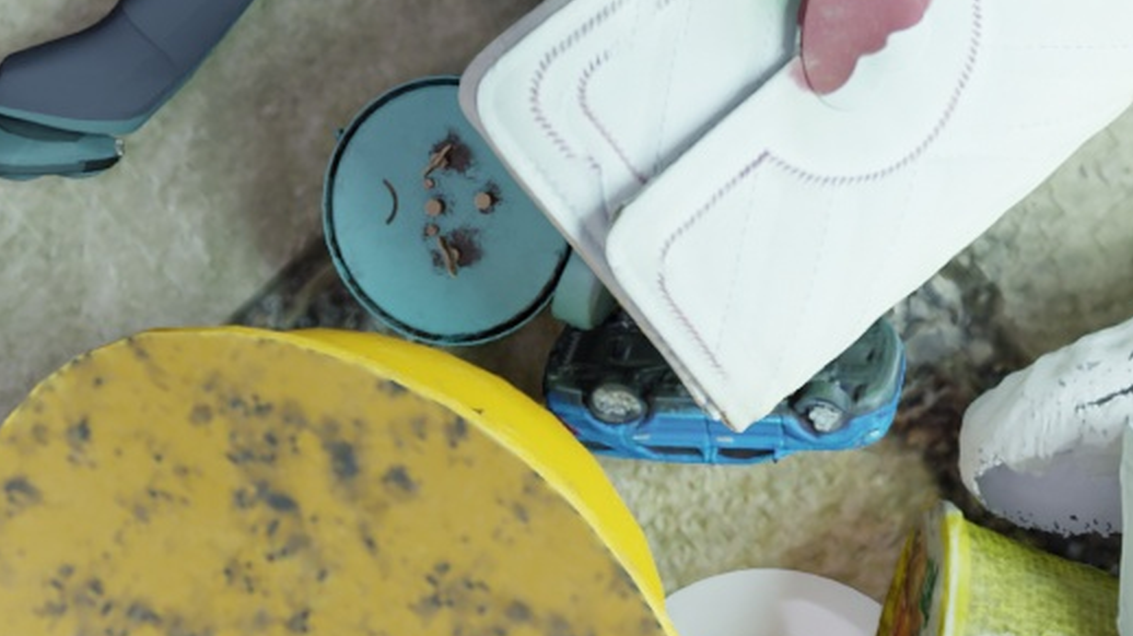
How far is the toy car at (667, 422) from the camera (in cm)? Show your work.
Opposite edges: (544, 379), (902, 395)
Actual size ~ 11.9 cm
Size in the image = sqrt((902 - 544)**2 + (395 - 379)**2) = 358 px
Focal length ~ 2010 px
Depth = focal length * actual size / size in the image = 2010 * 11.9 / 358 = 66.8 cm
